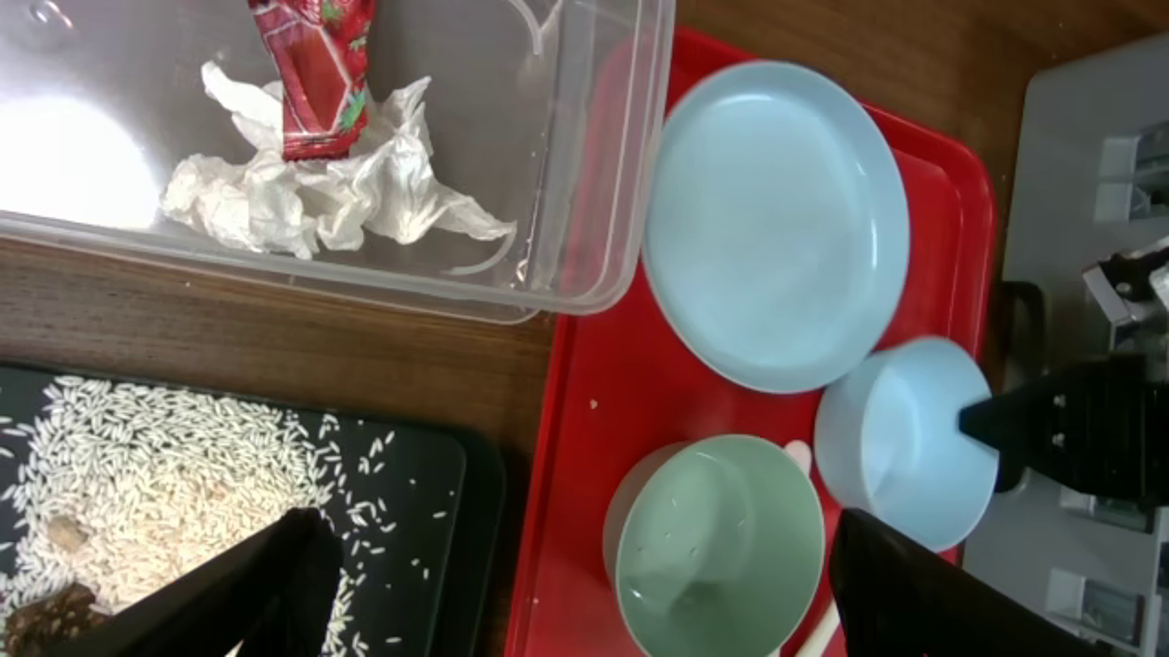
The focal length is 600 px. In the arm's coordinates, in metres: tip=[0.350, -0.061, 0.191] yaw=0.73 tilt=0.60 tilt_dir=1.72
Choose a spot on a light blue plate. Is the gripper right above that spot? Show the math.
Light blue plate: at (777, 229)
Spot straight below the gripper: (436, 413)
Gap right in the image ≈ 0.195 m
Gap up in the image ≈ 0.104 m
Image right, in the arm's axes = (cos(yaw), sin(yaw)) = (cos(0.73), sin(0.73)) = (0.745, 0.667)
Image up, in the arm's axes = (-sin(yaw), cos(yaw)) = (-0.667, 0.745)
Move = gap right × image right + gap up × image up = 0.195 × (0.745, 0.667) + 0.104 × (-0.667, 0.745) = (0.076, 0.208) m
Target = tip + move = (0.350, -0.061) + (0.076, 0.208) = (0.426, 0.147) m
Distance to move = √(0.076² + 0.208²) = 0.221 m
Lined up (within 0.02 m)? 0.221 ≥ 0.02, so no
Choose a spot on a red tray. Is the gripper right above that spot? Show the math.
Red tray: at (634, 398)
Spot straight below the gripper: (436, 413)
Gap right in the image ≈ 0.104 m
Gap up in the image ≈ 0.005 m
Image right, in the arm's axes = (cos(yaw), sin(yaw)) = (cos(0.73), sin(0.73)) = (0.745, 0.667)
Image up, in the arm's axes = (-sin(yaw), cos(yaw)) = (-0.667, 0.745)
Move = gap right × image right + gap up × image up = 0.104 × (0.745, 0.667) + 0.005 × (-0.667, 0.745) = (0.074, 0.073) m
Target = tip + move = (0.350, -0.061) + (0.074, 0.073) = (0.424, 0.012) m
Distance to move = √(0.074² + 0.073²) = 0.104 m
Lined up (within 0.02 m)? 0.104 ≥ 0.02, so no
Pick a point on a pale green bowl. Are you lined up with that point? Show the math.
Pale green bowl: at (720, 548)
Spot straight below the gripper: (436, 413)
Gap right in the image ≈ 0.157 m
Gap up in the image ≈ -0.081 m
Image right, in the arm's axes = (cos(yaw), sin(yaw)) = (cos(0.73), sin(0.73)) = (0.745, 0.667)
Image up, in the arm's axes = (-sin(yaw), cos(yaw)) = (-0.667, 0.745)
Move = gap right × image right + gap up × image up = 0.157 × (0.745, 0.667) + (-0.081) × (-0.667, 0.745) = (0.171, 0.044) m
Target = tip + move = (0.350, -0.061) + (0.171, 0.044) = (0.521, -0.017) m
Distance to move = √(0.171² + 0.044²) = 0.177 m
Lined up (within 0.02 m)? 0.177 ≥ 0.02, so no
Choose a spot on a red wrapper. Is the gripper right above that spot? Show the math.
Red wrapper: at (315, 30)
Spot straight below the gripper: (436, 413)
Gap right in the image ≈ -0.055 m
Gap up in the image ≈ 0.155 m
Image right, in the arm's axes = (cos(yaw), sin(yaw)) = (cos(0.73), sin(0.73)) = (0.745, 0.667)
Image up, in the arm's axes = (-sin(yaw), cos(yaw)) = (-0.667, 0.745)
Move = gap right × image right + gap up × image up = -0.055 × (0.745, 0.667) + 0.155 × (-0.667, 0.745) = (-0.144, 0.079) m
Target = tip + move = (0.350, -0.061) + (-0.144, 0.079) = (0.206, 0.018) m
Distance to move = √((-0.144)² + 0.079²) = 0.164 m
Lined up (within 0.02 m)? 0.164 ≥ 0.02, so no
